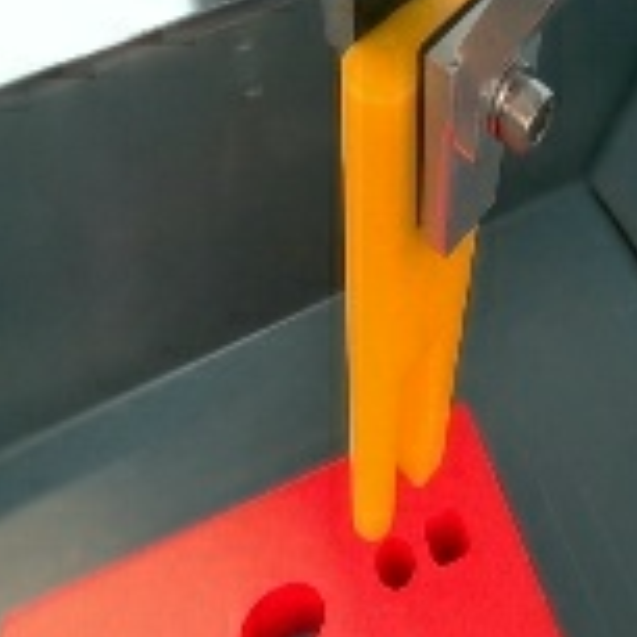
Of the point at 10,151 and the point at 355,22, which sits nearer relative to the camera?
the point at 355,22

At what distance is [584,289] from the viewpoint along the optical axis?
0.404 meters

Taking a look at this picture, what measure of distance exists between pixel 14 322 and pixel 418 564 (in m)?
0.238

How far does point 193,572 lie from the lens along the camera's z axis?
300mm

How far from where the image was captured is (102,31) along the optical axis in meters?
0.394

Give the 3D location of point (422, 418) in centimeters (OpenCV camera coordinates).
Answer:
(3.4, 2.4, 20.9)

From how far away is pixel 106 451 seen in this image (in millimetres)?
396

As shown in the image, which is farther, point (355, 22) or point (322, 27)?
point (322, 27)

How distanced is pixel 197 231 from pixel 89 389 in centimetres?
9.9

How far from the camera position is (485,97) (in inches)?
4.62

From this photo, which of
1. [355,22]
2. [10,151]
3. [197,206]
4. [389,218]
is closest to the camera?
[355,22]

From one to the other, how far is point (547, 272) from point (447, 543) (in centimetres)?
17.3

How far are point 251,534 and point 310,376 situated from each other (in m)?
0.111

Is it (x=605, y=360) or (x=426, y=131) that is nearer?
(x=426, y=131)

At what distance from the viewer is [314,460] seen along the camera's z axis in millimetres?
374

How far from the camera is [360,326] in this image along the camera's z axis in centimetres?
16.5

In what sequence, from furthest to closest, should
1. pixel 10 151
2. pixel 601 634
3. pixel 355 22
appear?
pixel 10 151 → pixel 601 634 → pixel 355 22

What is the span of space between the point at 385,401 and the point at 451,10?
0.272 feet

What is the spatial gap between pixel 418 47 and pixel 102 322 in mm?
300

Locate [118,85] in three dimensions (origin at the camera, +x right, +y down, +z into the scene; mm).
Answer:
(-99, -88, 335)

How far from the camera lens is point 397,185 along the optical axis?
0.138m

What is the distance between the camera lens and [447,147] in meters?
0.130

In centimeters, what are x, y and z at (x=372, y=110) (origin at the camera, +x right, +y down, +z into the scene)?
(1.1, -3.0, 12.5)
